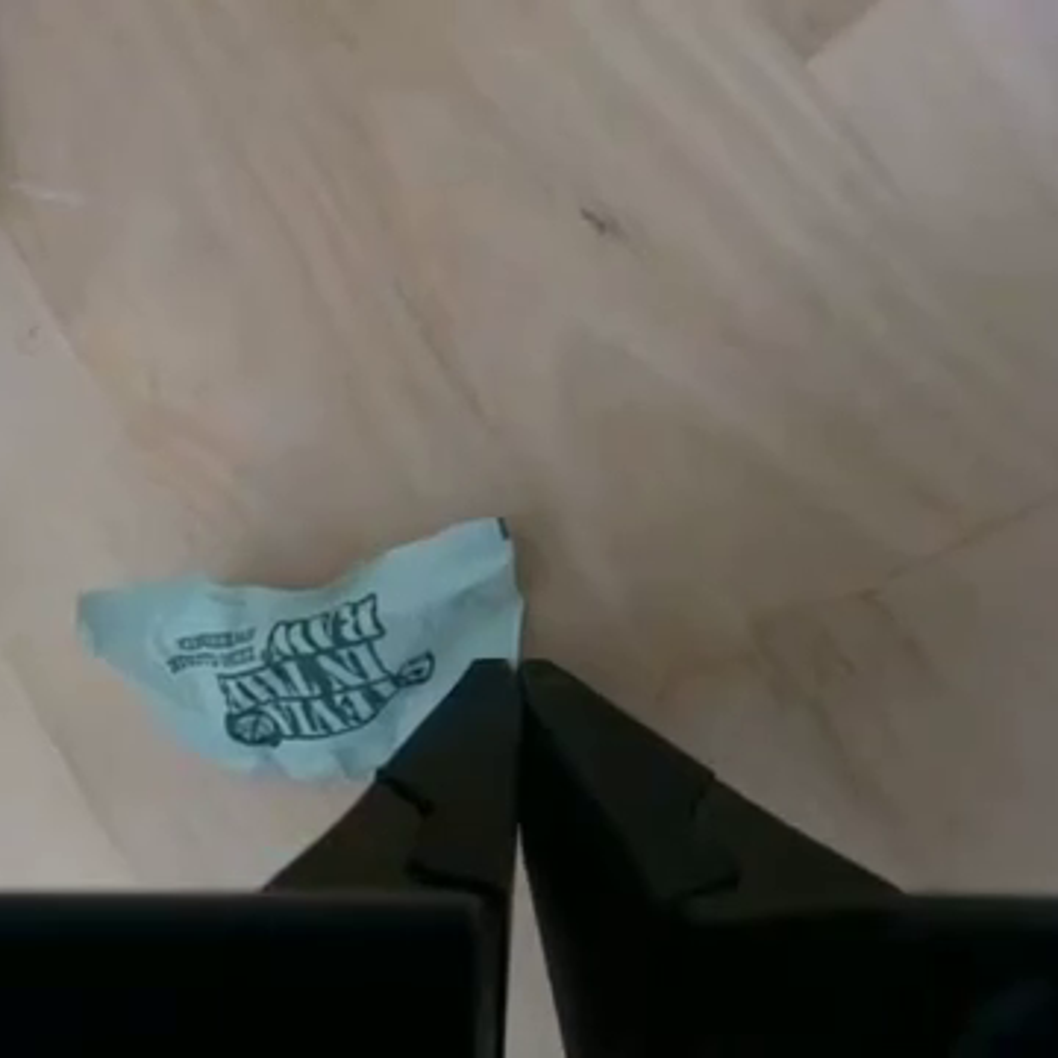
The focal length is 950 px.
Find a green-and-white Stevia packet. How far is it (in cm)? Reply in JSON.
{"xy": [298, 677], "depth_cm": 12.1}
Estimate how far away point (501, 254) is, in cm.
10.5
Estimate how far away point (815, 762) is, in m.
0.100
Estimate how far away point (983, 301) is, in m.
0.085
